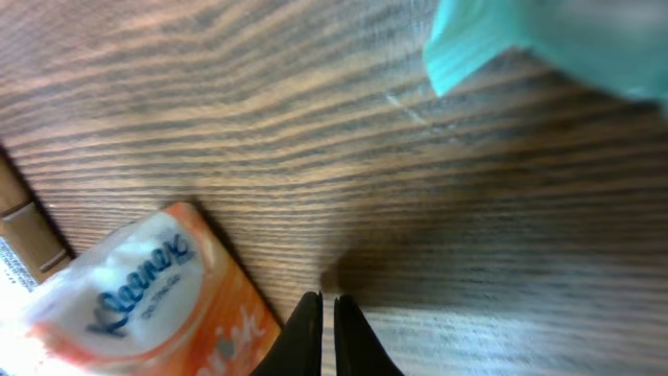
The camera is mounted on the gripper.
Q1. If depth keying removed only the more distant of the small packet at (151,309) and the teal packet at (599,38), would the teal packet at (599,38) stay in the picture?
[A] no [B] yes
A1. [B] yes

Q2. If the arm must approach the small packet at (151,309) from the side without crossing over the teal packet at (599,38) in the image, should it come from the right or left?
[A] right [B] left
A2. [B] left

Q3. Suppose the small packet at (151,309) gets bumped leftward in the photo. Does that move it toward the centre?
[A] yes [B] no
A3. [B] no

